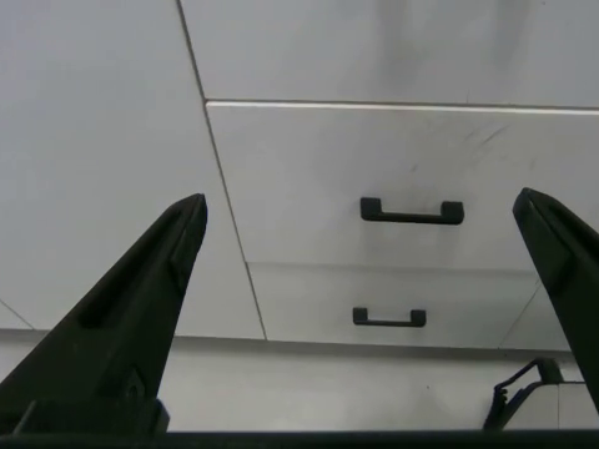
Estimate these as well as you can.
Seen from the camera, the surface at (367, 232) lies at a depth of 0.43 m.
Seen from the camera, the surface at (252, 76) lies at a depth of 0.32 m.
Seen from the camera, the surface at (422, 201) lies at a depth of 0.39 m.
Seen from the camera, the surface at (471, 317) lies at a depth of 0.54 m.
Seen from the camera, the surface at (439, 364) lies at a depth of 0.68 m.
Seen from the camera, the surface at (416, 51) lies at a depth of 0.29 m.
